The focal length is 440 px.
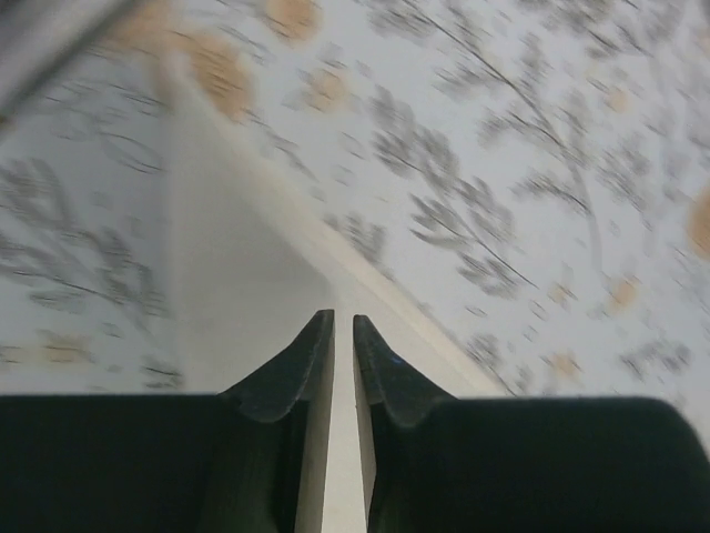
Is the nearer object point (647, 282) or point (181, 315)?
point (181, 315)

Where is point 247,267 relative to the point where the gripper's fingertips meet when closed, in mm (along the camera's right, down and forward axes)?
(-31, -19, -5)

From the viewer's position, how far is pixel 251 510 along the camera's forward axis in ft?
0.153

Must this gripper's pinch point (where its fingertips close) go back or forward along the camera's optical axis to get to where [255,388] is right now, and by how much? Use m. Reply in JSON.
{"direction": "back", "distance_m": 0.067}

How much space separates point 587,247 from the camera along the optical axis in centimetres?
19.7

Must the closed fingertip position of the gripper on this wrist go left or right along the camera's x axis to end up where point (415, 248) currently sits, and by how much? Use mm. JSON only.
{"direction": "right", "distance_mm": 29}

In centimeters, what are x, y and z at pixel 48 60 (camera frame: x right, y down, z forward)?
(-8.8, -6.2, 12.7)

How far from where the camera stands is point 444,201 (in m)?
0.172

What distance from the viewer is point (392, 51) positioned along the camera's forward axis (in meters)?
0.153

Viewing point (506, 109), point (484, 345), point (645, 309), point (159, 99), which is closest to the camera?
point (159, 99)

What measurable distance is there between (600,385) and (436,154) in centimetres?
15.0

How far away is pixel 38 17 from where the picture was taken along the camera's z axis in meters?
0.124

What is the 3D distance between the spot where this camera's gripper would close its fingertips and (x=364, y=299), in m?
0.020

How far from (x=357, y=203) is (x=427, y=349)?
0.070m

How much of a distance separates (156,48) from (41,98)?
3.7cm

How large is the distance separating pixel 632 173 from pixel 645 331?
8.2 centimetres

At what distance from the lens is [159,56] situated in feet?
0.440

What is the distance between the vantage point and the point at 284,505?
0.062 m

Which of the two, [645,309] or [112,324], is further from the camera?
[645,309]

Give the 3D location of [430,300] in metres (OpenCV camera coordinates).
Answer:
(0.035, 0.012, 0.180)

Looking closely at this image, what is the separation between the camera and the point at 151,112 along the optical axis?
0.448 feet

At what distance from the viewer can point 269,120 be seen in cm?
14.7

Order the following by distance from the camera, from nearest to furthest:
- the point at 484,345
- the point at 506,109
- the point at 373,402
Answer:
the point at 373,402 < the point at 506,109 < the point at 484,345

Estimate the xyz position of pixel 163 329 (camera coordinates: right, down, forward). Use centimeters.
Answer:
(-6.1, 2.0, 14.5)

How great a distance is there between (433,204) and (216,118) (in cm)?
8.5

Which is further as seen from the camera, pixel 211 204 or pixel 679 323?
pixel 679 323

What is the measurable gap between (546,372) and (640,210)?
88 mm
